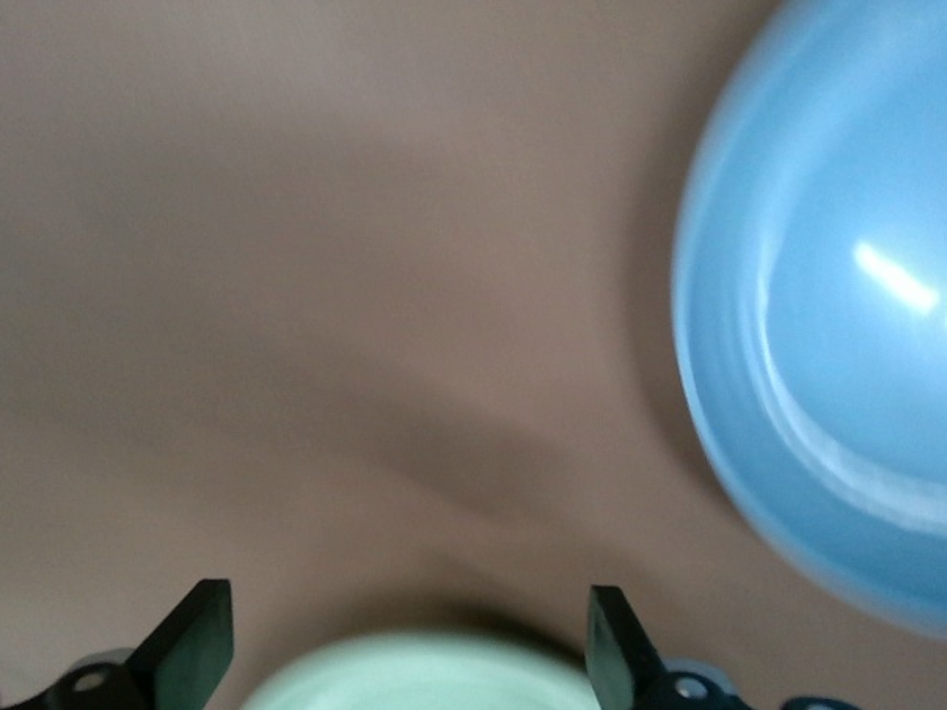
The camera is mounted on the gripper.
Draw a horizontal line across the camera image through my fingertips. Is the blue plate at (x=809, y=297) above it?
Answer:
Yep
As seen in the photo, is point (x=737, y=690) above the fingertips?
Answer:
Nope
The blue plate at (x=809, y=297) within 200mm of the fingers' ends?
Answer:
Yep
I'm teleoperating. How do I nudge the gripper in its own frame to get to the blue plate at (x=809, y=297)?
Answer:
113mm to the right, then 86mm up, then 16mm forward
